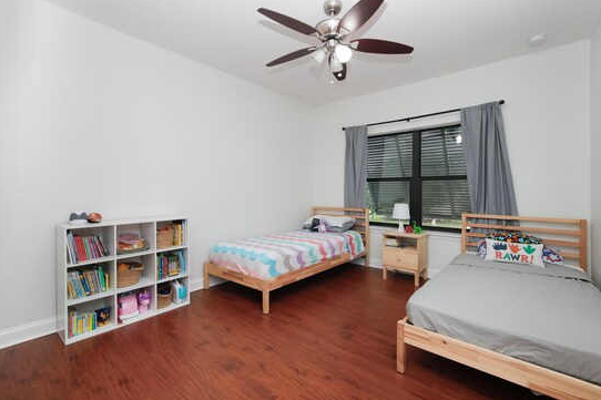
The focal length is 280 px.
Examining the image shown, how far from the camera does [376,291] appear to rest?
10.8ft

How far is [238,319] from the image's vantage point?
265 cm

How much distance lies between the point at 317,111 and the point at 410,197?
230 centimetres

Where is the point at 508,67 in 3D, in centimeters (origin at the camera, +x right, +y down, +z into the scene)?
(246, -157, 309)

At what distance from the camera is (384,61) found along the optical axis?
3.18 meters

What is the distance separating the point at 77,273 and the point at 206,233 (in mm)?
1340

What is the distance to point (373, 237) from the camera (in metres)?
4.38

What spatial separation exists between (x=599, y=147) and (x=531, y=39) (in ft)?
4.10

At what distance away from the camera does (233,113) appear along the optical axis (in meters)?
3.81

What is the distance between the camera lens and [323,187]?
4970mm

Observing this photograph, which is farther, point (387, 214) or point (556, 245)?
point (387, 214)

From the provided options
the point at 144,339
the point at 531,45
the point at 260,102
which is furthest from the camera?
the point at 260,102

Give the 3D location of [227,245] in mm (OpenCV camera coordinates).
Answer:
(-848, 540, 3331)

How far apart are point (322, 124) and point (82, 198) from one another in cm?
361

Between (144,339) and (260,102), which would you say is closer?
(144,339)

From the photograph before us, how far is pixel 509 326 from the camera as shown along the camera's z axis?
1493 millimetres

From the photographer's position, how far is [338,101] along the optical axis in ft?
15.5

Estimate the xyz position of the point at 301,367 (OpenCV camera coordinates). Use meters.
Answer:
(0.01, 1.16, 1.92)

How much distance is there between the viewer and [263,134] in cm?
420

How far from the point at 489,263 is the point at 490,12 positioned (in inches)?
91.4

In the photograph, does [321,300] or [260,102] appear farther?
[260,102]

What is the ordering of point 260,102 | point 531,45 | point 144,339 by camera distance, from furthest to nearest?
point 260,102 → point 531,45 → point 144,339

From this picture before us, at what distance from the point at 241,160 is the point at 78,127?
1768mm
